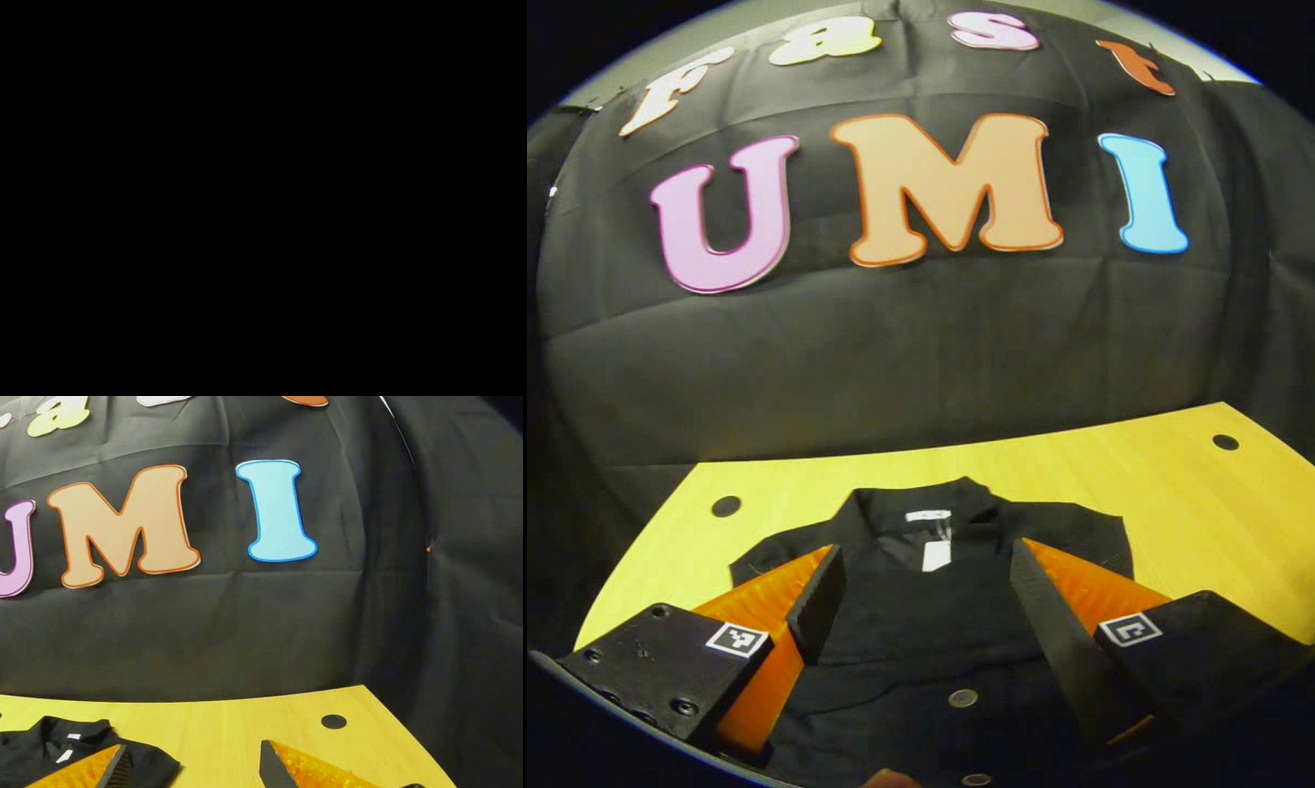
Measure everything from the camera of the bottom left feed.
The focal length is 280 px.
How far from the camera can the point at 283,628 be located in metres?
0.66

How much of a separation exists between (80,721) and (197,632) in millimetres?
368

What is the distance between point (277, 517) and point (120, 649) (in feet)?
1.71

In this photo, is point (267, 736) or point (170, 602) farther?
point (170, 602)

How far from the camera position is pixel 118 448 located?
1.925 feet

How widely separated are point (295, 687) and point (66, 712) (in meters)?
0.59

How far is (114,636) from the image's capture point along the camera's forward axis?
2.026 ft

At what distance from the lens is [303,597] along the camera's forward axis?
0.66 meters

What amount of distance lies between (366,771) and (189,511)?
0.68 m

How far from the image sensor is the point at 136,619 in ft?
2.04

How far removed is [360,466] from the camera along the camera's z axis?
64.9 centimetres

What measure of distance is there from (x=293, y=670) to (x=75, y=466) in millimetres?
827

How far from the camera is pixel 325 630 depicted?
0.68 metres

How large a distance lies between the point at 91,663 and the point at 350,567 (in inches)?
27.93

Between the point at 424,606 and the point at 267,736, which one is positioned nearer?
the point at 267,736

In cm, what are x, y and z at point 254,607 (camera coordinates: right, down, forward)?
(-1.5, 3.9, 65.4)

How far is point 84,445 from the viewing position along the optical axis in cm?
57.3

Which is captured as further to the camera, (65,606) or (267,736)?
(65,606)

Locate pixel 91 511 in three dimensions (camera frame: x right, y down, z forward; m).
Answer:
(-0.386, -0.248, 0.583)

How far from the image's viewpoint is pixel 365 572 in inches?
26.52

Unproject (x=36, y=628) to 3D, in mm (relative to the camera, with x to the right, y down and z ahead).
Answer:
(-594, 81, 583)
